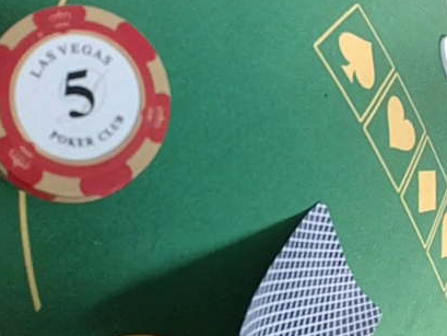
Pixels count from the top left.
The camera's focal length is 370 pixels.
In camera coordinates, the green mat seen at column 236, row 60 has a depth of thirteen centimetres.
In this image, the depth of the spot at column 374, row 69 is roughly eighteen centimetres.
In camera coordinates, the spot at column 201, row 333 has a depth of eleven centimetres.
